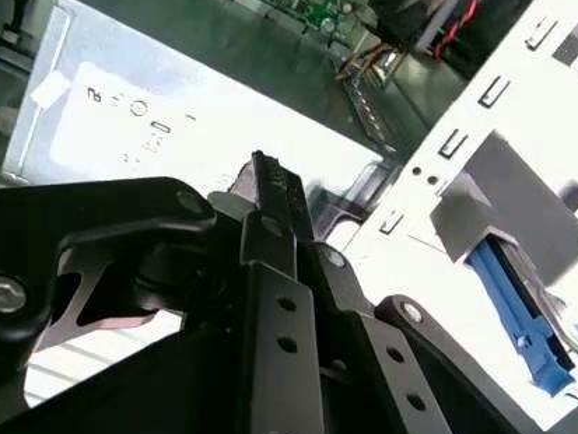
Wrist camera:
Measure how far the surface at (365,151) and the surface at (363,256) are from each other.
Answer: 4cm
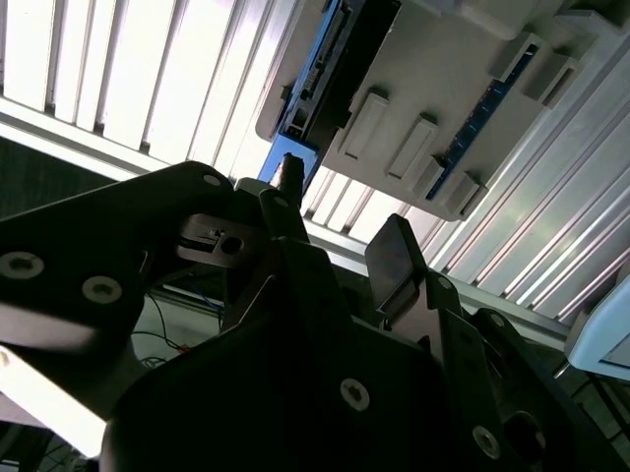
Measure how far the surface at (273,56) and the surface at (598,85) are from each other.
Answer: 26cm
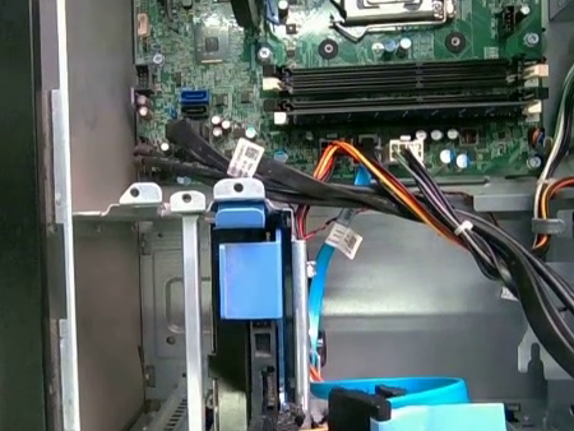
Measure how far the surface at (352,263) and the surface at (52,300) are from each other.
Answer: 21cm
